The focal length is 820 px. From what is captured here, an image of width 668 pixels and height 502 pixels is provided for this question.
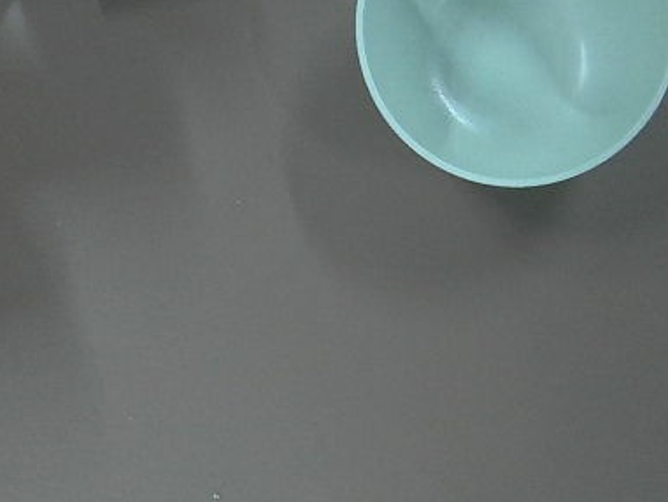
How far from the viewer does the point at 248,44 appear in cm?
40.6

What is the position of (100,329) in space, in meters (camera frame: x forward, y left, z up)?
(0.401, 0.114, -0.038)

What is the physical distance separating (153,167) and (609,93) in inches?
8.57

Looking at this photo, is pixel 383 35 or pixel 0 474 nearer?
pixel 383 35

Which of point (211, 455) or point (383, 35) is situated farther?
point (211, 455)

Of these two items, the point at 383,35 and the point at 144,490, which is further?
the point at 144,490

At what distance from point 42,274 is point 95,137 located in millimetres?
72

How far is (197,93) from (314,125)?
59 mm

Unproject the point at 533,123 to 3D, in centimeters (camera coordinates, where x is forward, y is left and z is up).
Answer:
(39.4, -9.6, 6.1)

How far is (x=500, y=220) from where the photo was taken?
0.395 metres

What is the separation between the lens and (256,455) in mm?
394

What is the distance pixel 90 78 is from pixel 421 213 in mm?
175

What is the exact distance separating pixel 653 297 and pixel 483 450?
11.0 cm

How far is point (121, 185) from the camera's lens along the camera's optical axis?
40.4cm

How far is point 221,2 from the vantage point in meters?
0.407

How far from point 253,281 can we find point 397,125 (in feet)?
0.356

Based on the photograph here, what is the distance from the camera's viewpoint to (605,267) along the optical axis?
39.1 cm

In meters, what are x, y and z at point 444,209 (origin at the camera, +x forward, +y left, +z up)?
(0.397, -0.054, 0.020)

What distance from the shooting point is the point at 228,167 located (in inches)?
15.83

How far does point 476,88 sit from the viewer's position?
40.0 cm

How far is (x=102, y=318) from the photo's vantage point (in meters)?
0.401
